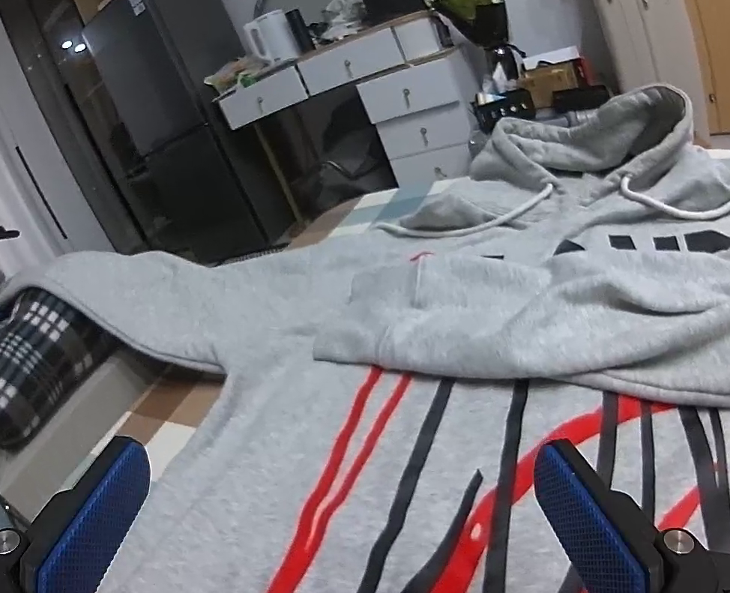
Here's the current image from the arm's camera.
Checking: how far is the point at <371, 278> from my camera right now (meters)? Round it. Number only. 0.4
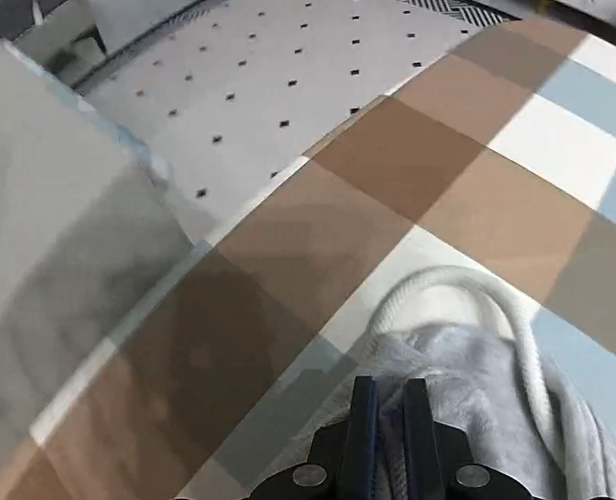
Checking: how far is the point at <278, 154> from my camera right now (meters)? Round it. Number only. 0.8
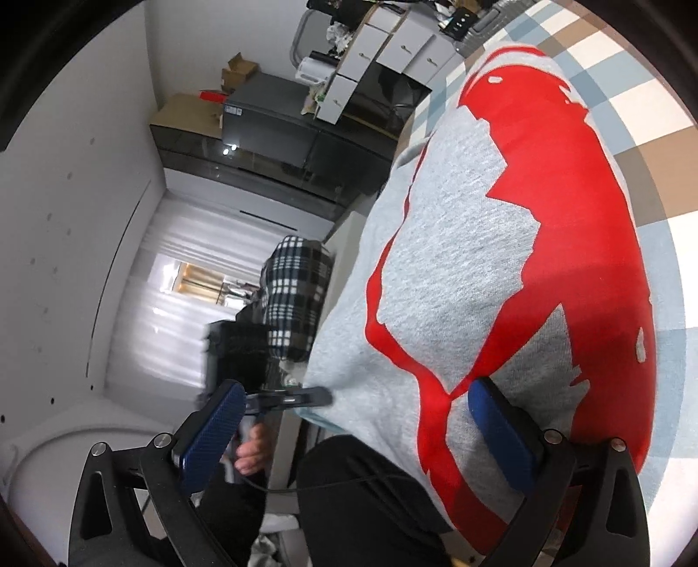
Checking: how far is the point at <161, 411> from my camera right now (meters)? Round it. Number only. 2.6
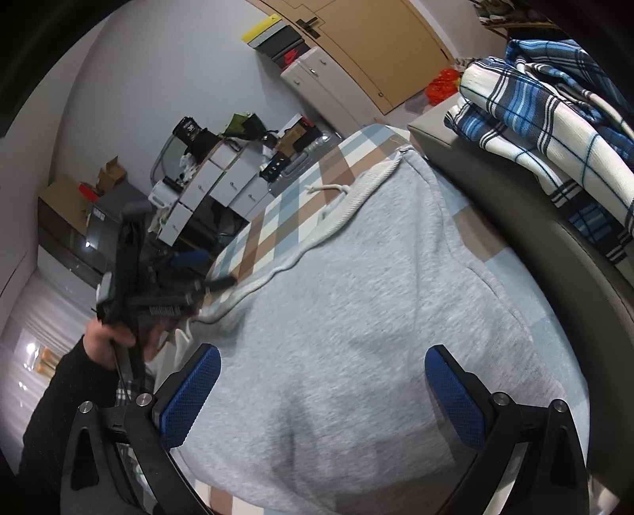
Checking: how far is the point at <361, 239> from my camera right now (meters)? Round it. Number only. 0.2
